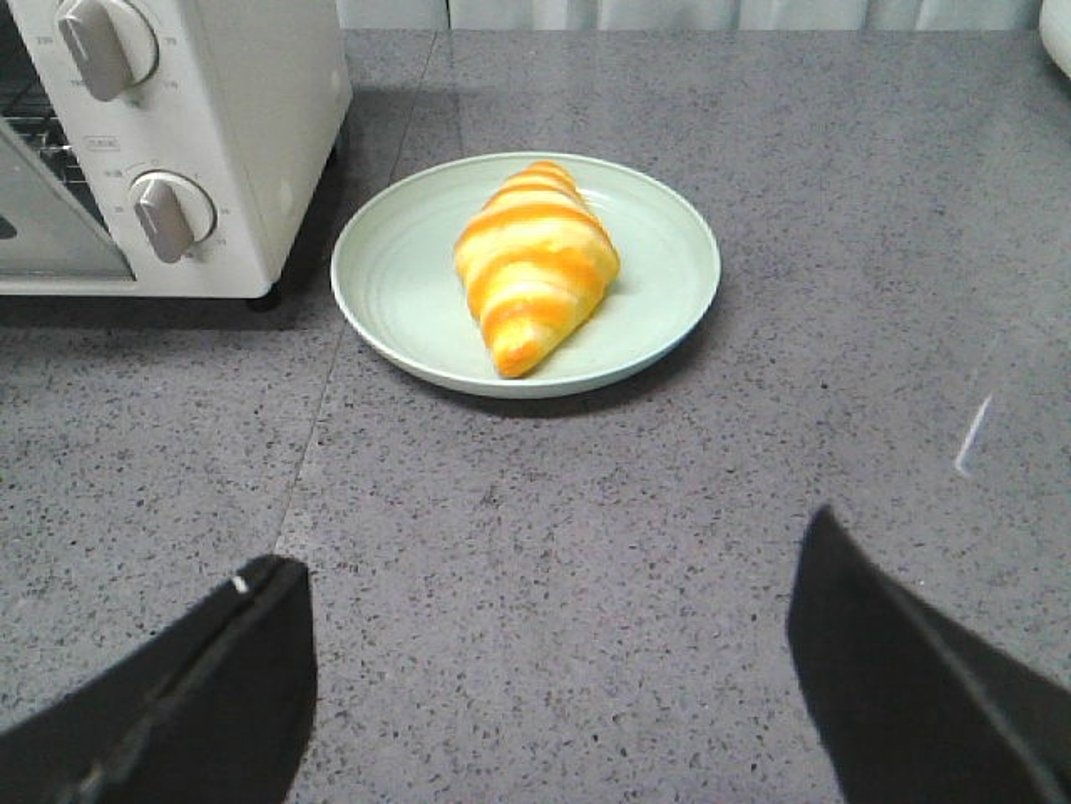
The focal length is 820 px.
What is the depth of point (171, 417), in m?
0.381
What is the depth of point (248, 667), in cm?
9.4
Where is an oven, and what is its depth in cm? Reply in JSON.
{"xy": [169, 126], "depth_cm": 33.3}
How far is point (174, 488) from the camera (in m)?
0.352
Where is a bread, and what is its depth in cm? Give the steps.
Location: (538, 260)
Opposite edges: (468, 306), (600, 222)
Apparent size = √((600 - 468)² + (306 - 222)²) = 156 px
Real size ≈ 7.6 cm
Distance = focal length · real size / apparent size = 820 · 7.6 / 156 = 39.9 cm
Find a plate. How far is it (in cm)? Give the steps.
Location: (395, 283)
Opposite edges: (332, 275), (718, 275)
Apparent size = 718 - 332 = 386 px
Real size ≈ 19.1 cm
Distance = focal length · real size / apparent size = 820 · 19.1 / 386 = 40.6 cm
